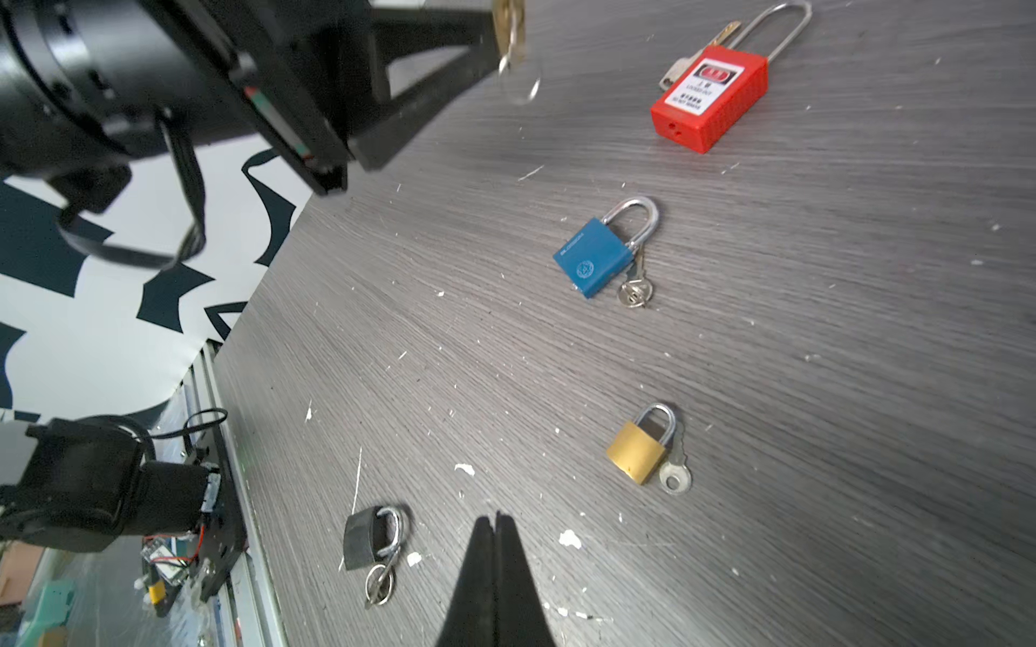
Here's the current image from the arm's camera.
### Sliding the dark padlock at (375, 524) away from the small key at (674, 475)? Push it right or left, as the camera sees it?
Left

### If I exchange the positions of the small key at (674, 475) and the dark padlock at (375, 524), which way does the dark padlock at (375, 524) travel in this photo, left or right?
Right

